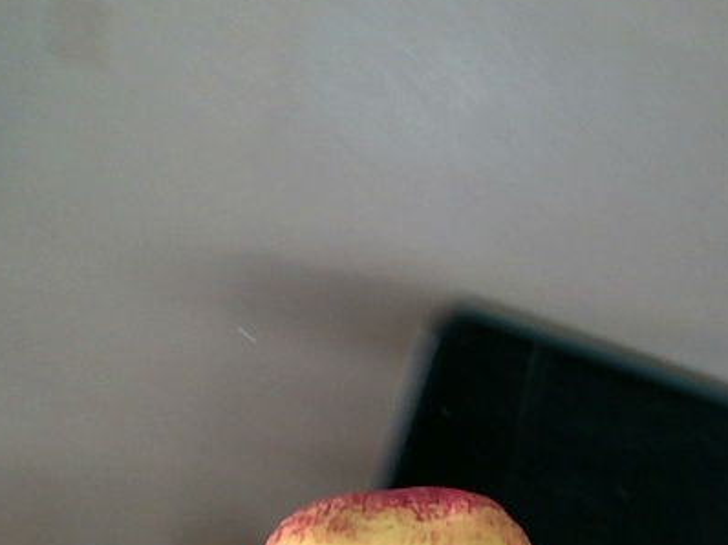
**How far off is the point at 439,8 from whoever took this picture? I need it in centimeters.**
33.9 cm

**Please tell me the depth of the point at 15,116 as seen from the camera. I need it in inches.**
14.5 in

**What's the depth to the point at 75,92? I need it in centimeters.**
36.2 cm

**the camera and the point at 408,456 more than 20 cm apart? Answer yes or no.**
yes

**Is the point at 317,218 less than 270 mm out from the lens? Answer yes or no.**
no

